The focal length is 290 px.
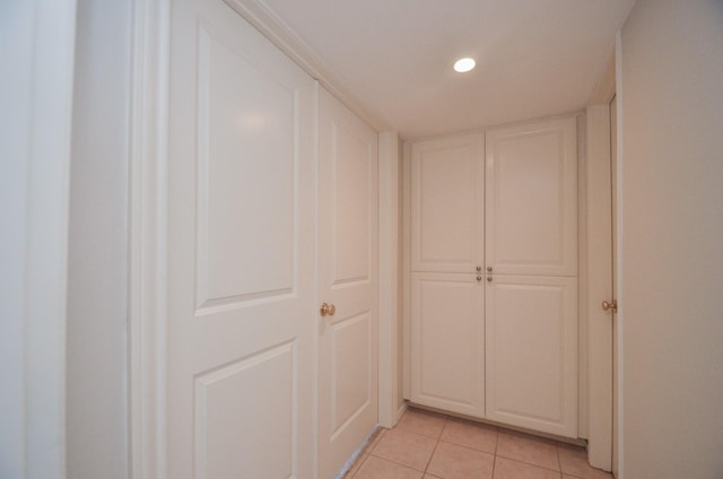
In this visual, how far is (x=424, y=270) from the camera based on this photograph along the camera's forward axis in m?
2.23

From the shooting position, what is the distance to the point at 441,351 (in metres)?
2.15

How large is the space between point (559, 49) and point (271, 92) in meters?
1.23

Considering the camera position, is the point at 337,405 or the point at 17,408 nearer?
the point at 17,408

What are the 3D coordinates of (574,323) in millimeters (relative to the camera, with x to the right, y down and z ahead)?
(1305, 516, 1807)

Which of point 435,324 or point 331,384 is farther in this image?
point 435,324

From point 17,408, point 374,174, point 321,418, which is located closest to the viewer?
point 17,408

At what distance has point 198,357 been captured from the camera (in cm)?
87

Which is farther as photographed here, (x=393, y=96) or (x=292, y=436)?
(x=393, y=96)

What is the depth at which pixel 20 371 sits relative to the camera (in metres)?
0.57

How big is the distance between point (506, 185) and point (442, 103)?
71 cm

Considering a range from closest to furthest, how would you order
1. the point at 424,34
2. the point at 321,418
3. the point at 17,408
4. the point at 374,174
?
the point at 17,408 < the point at 424,34 < the point at 321,418 < the point at 374,174

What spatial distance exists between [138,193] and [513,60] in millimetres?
1550

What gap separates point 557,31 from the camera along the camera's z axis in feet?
3.78

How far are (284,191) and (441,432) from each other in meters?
1.91

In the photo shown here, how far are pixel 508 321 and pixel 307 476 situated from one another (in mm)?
1471

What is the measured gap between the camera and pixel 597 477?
5.23 feet

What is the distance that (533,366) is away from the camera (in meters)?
1.89

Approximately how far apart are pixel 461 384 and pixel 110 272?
212 cm

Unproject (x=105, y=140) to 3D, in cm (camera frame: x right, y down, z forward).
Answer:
(-61, -24, 70)

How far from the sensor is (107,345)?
0.69 m

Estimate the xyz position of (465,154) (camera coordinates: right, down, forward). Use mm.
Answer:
(751, -613, 2117)

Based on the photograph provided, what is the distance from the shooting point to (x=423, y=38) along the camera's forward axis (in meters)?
1.20
